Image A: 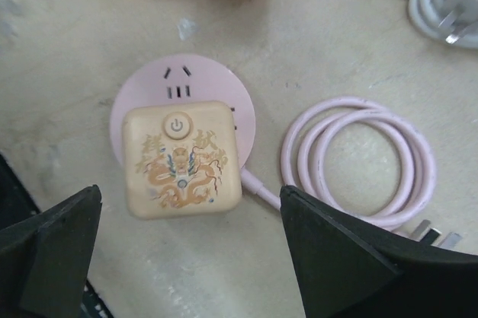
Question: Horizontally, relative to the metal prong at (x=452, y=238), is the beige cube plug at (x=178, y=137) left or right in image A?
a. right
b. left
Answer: b

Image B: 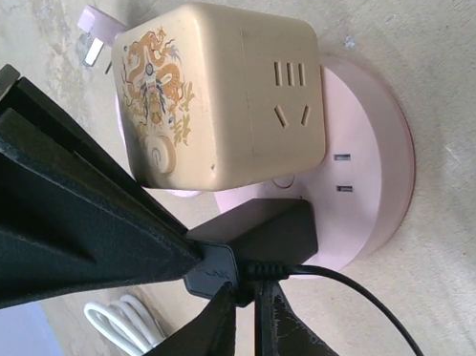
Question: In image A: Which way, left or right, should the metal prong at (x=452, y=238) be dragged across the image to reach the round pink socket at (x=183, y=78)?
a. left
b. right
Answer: a

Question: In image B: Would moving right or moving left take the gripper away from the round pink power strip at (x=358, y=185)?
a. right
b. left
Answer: b

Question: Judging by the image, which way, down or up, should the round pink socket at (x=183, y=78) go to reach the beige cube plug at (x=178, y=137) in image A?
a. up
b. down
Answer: b

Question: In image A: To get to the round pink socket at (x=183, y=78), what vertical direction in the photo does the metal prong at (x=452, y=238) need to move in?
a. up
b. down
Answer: a

